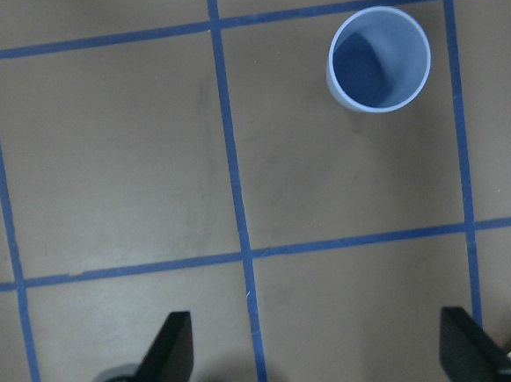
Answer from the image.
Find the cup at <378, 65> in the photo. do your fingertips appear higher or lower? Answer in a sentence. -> The fingertips are lower in the photo.
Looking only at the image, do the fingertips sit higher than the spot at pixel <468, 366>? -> Yes.
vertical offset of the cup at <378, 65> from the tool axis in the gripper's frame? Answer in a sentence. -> The TCP, moving up or down in the end effector's frame to center on the cup at <378, 65>, needs to go 0.14 meters up.
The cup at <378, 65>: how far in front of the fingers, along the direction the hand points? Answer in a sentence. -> The forward offset of the cup at <378, 65> from the gripper's fingertips along the gripper's pointing direction is 0.27 meters.
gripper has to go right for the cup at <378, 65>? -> yes
